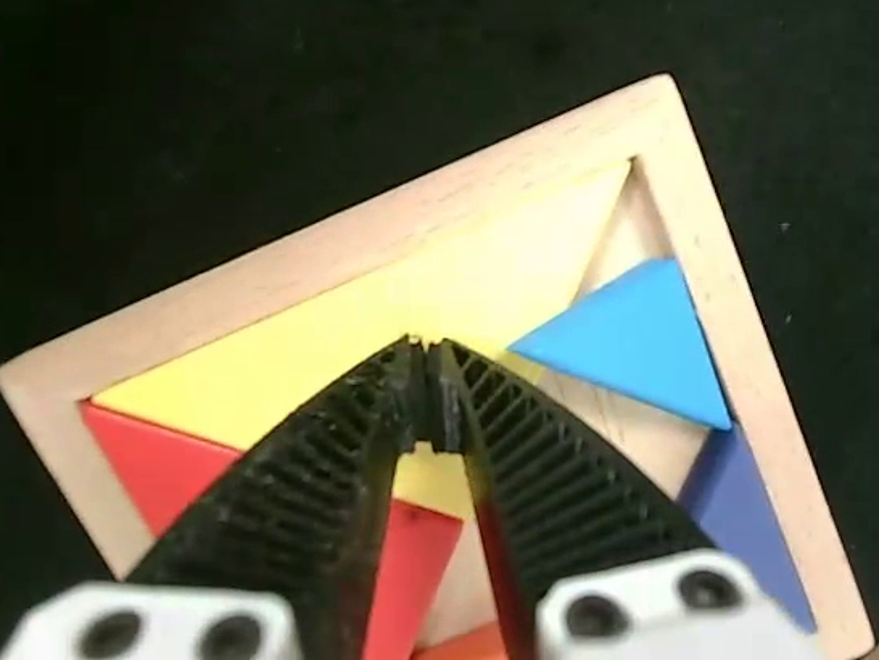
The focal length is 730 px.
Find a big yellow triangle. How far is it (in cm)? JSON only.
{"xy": [491, 280], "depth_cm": 12.6}
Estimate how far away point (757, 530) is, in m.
0.14
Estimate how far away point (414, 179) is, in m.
0.12
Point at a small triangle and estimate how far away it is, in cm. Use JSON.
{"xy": [628, 338], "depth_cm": 12.7}
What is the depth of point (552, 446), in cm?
10.0
